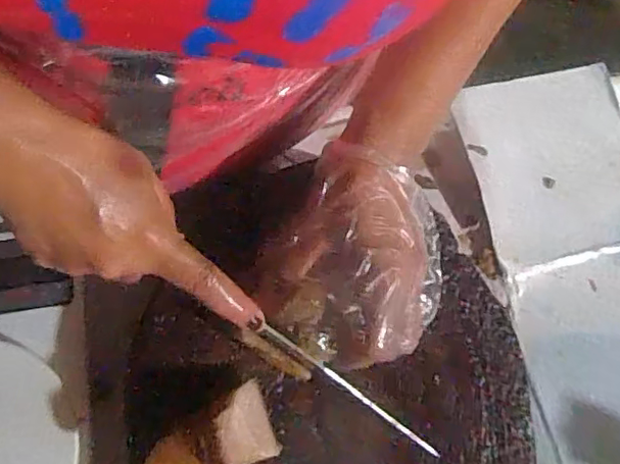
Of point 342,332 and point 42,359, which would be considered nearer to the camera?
point 342,332

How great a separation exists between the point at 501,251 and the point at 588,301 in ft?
0.234

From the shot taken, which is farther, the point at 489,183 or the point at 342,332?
the point at 489,183

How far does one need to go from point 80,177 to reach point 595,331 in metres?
0.397

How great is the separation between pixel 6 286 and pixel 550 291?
406 mm

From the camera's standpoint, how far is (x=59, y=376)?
376mm

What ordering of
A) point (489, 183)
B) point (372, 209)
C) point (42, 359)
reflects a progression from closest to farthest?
point (372, 209) → point (42, 359) → point (489, 183)

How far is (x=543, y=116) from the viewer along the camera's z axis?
0.493m

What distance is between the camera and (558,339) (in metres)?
0.476

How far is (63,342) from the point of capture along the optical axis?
386mm

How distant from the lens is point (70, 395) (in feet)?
1.233

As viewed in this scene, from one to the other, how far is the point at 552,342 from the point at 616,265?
79 mm

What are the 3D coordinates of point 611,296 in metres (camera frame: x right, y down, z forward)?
(0.218, 0.042, 0.484)

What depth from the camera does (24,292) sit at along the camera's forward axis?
0.391 m

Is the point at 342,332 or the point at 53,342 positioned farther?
the point at 53,342

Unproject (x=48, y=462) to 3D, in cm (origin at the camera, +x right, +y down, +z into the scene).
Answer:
(-16.8, 14.5, 36.1)

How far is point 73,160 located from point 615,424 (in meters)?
0.421

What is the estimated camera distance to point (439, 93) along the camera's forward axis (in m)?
0.323

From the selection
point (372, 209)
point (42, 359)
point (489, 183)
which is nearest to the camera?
point (372, 209)

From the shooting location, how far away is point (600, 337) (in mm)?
479

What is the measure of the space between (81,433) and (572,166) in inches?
16.49

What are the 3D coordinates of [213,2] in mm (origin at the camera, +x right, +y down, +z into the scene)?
(-30, -72, 168)

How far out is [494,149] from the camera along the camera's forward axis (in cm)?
47.9
